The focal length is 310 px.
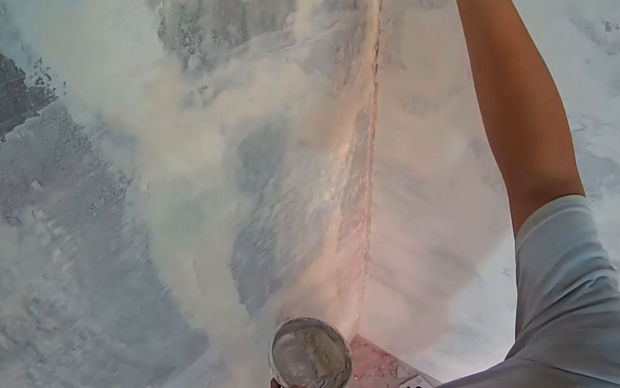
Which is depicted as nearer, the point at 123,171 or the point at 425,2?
the point at 123,171

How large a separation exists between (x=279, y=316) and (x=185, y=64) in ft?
1.839

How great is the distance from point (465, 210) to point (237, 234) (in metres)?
0.416

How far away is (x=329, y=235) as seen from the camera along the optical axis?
66.0cm

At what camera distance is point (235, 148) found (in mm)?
342

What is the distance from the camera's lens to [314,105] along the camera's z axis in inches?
16.55

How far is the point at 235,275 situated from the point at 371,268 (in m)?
0.561

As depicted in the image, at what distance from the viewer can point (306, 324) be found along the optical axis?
0.628 metres

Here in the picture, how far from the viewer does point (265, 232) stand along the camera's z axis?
0.473 metres

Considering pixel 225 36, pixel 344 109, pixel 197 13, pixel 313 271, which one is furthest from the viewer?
pixel 313 271

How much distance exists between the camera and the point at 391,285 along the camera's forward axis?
892 mm

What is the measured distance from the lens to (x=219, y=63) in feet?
0.884

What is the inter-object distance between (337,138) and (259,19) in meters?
0.267

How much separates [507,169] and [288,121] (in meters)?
0.271

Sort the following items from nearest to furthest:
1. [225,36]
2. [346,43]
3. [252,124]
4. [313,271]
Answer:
[225,36]
[252,124]
[346,43]
[313,271]

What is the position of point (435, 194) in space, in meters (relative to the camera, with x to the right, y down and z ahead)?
(0.247, 0.006, 0.575)

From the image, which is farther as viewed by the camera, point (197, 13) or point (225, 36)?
point (225, 36)

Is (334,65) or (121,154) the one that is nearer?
(121,154)

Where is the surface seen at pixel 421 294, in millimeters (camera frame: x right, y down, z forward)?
(313, 298, 815)

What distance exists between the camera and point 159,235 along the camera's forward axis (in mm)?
306

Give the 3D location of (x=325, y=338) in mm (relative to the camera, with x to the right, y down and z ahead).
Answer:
(29, 323, 634)

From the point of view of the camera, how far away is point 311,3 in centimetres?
31.6

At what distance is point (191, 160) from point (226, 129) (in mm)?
51
